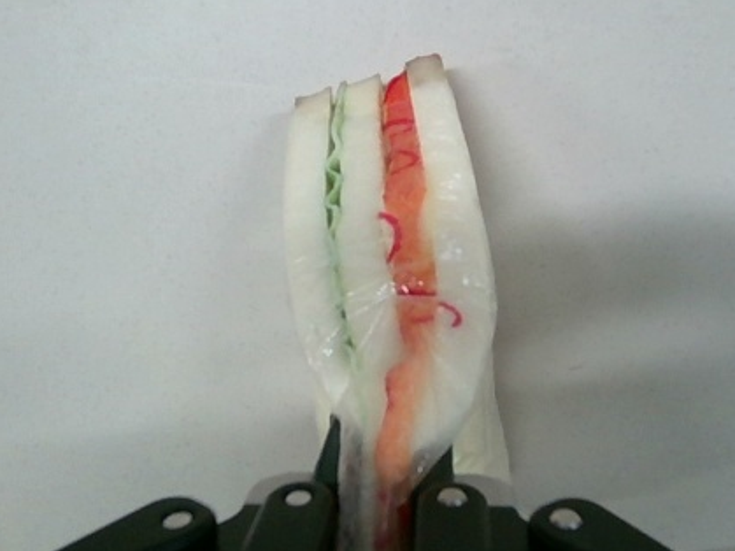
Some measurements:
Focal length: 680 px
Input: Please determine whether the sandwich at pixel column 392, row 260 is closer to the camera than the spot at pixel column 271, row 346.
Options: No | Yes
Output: Yes
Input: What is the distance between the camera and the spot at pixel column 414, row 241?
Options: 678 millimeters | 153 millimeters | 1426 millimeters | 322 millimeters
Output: 153 millimeters
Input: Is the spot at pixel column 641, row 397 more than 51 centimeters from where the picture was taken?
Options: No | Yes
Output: No
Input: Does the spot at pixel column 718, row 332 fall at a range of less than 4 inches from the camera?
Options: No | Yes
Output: No
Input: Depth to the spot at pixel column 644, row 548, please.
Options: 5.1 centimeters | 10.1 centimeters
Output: 10.1 centimeters
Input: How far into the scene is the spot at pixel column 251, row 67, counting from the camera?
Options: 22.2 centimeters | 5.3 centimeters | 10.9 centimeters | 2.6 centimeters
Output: 22.2 centimeters
